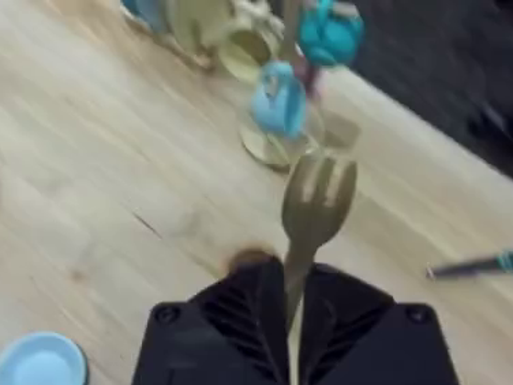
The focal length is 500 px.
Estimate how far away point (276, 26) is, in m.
0.437
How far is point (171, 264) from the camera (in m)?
0.514
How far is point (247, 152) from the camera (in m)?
0.571
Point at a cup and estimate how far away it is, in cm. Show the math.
Location: (279, 101)
Edges: (272, 133), (289, 63)
Apparent size = sqrt((289 - 272)^2 + (133 - 63)^2) = 72 px
Real size: about 6.6 cm
Depth = focal length * real size / apparent size = 500 * 6.6 / 72 = 45.8 cm
